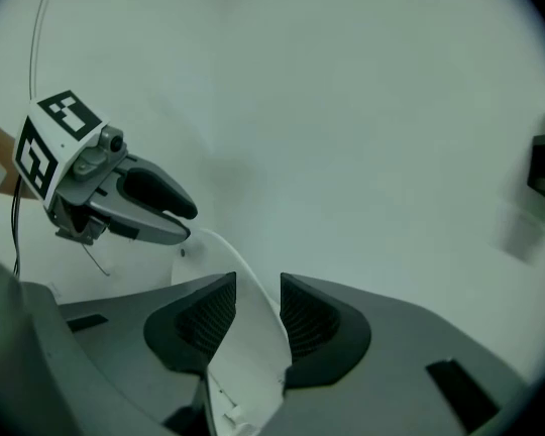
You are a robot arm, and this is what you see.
Camera-to-spot at 188,236 range in mm?
145 millimeters
Give the depth of the spot at 343,213 relative to the camera. (Unit: mm)
377 millimeters
How far does the camera sit from the spot at 259,139 in mm?
473 millimeters
distance from camera to the spot at 162,139 in mm?
469 millimeters
